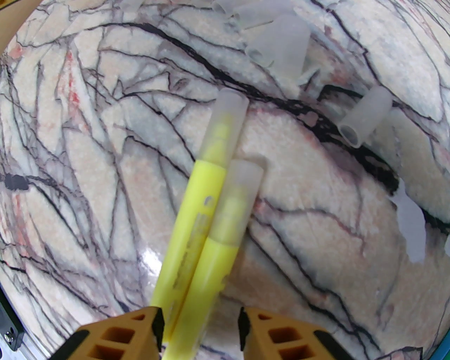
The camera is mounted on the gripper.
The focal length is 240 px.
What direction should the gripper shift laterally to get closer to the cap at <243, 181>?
right
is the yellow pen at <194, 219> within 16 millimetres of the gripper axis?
no
